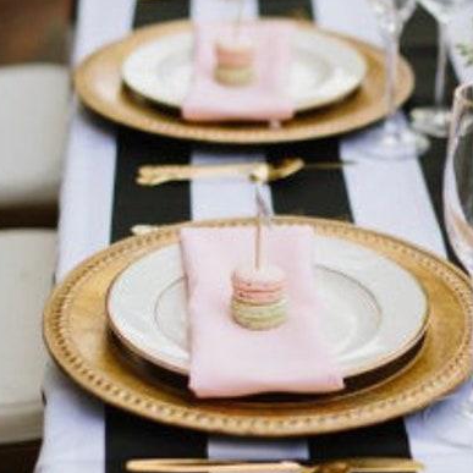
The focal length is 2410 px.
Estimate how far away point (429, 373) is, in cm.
170.5
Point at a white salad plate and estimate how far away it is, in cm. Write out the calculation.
Position in the image: (344, 289)
Edges: (106, 308), (427, 306)
Size in pixels = sqrt((427 - 106)^2 + (308 - 306)^2) = 321 px
True size ≈ 23.5 cm
Depth = focal length * true size / size in pixels = 2410 * 23.5 / 321 = 176.4 cm
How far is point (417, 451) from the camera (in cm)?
165.6
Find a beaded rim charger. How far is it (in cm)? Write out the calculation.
Position in the image: (259, 414)
Edges: (47, 345), (468, 352)
Size in pixels = sqrt((468 - 47)^2 + (352 - 345)^2) = 421 px
True size ≈ 29.8 cm
Depth = focal length * true size / size in pixels = 2410 * 29.8 / 421 = 170.6 cm
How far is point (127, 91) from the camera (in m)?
2.184
